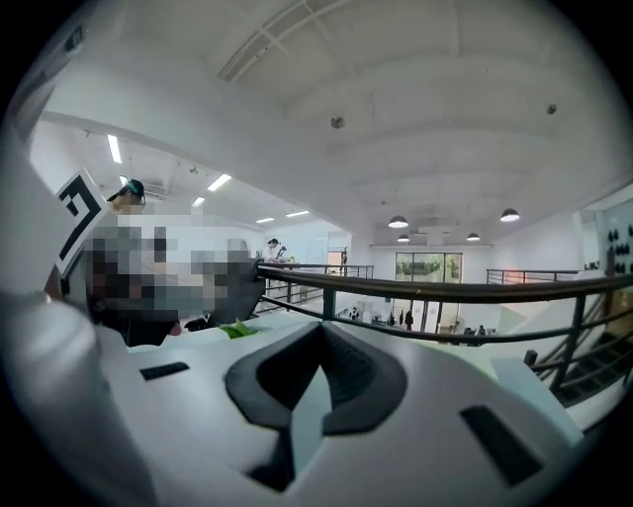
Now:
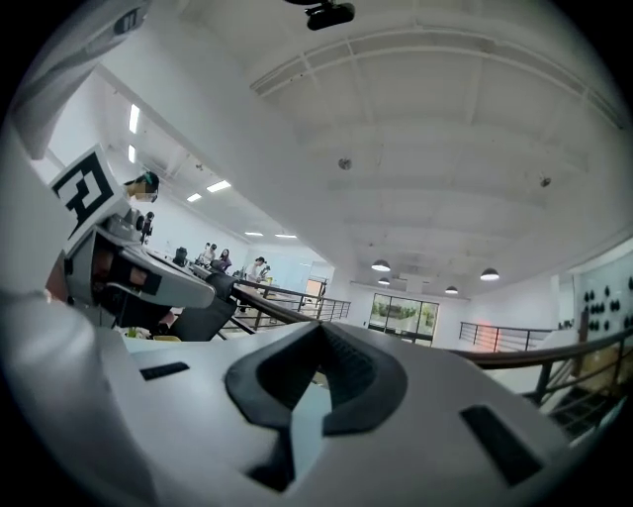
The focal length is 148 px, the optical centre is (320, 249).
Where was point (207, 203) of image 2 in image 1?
[211, 203]
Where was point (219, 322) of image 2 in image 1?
[252, 302]
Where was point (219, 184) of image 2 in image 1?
[218, 181]
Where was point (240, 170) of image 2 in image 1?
[231, 157]
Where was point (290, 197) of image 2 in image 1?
[290, 172]
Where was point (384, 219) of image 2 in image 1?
[391, 174]
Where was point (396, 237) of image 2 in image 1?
[407, 190]
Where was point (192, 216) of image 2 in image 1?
[200, 220]
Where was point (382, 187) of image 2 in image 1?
[382, 140]
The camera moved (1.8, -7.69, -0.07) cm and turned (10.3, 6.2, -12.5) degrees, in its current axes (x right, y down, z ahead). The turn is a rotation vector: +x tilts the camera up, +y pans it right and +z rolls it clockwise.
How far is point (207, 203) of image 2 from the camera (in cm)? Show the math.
In image 1: (211, 203)
Lens distortion: too large to triangulate
Depth ≈ 537.8 cm
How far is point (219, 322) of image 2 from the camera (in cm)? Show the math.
In image 1: (252, 302)
Lens distortion: too large to triangulate
Depth ≈ 73.0 cm
